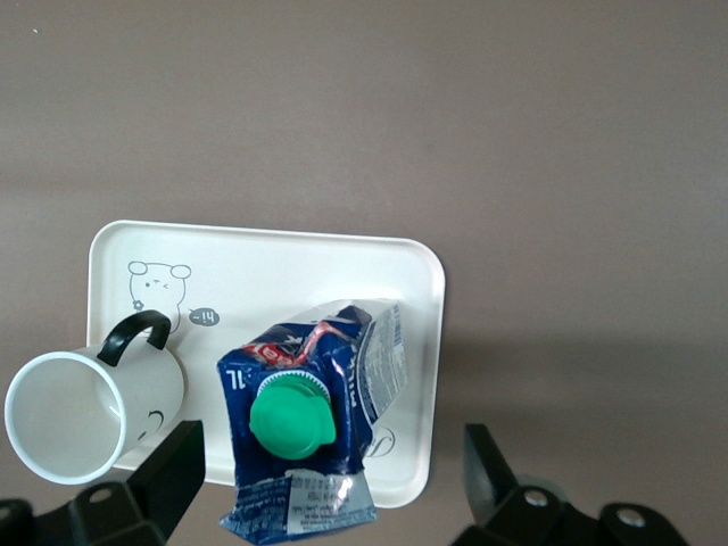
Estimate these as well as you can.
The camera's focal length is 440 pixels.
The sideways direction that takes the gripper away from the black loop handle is right.
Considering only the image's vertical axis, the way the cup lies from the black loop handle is down.
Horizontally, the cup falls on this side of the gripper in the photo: left
